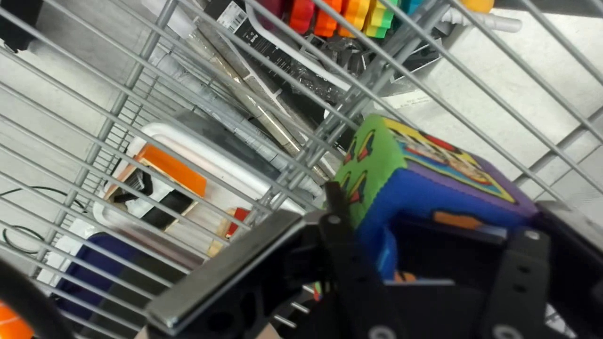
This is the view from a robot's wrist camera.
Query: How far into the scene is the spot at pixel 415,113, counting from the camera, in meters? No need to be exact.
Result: 0.73 meters from the camera.
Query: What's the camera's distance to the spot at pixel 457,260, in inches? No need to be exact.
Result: 4 inches.
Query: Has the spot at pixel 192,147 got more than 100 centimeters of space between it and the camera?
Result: No
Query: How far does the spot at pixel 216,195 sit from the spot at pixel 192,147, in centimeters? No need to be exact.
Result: It comes to 11 centimeters.
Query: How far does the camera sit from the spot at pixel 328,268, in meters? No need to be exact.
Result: 0.11 meters, roughly.
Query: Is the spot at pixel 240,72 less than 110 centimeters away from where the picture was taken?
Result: Yes
